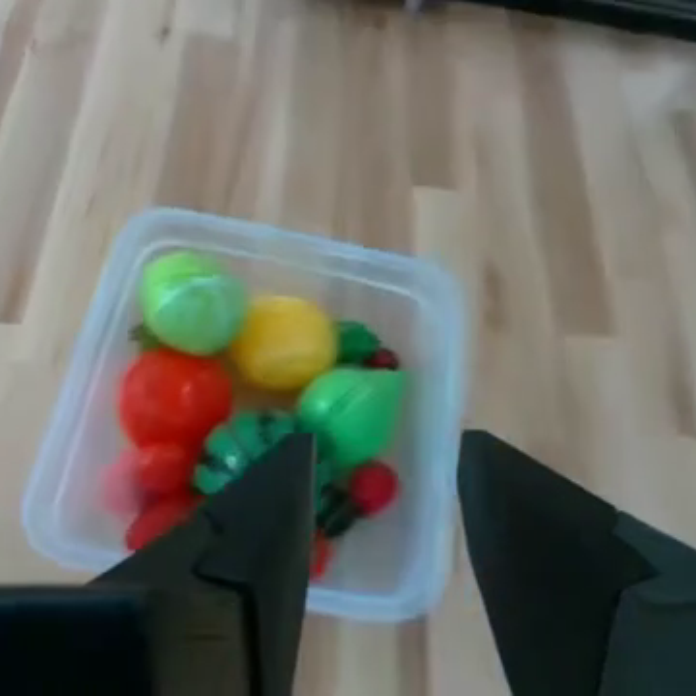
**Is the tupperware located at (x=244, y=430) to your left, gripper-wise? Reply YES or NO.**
YES.

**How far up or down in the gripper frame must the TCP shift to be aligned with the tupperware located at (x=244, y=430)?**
Down 7 cm.

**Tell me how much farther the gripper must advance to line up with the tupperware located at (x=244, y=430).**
Approx. 16 cm.

